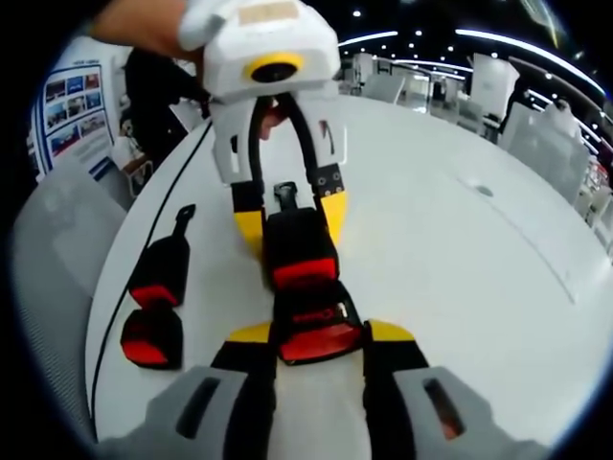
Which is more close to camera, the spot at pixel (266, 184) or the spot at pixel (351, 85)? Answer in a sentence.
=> It's the spot at pixel (266, 184).
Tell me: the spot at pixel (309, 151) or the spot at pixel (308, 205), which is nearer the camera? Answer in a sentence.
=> The nearer one is the spot at pixel (309, 151).
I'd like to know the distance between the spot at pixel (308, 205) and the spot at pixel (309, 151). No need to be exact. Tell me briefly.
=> Around 90 mm.
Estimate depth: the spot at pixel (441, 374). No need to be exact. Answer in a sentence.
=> The spot at pixel (441, 374) sits about 49 mm away.
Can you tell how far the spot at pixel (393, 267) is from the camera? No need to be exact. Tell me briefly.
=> 157 mm.
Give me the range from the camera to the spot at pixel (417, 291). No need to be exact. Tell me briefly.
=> 138 mm from the camera.
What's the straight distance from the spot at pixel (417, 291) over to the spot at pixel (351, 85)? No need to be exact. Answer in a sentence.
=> I'd say 6119 mm.
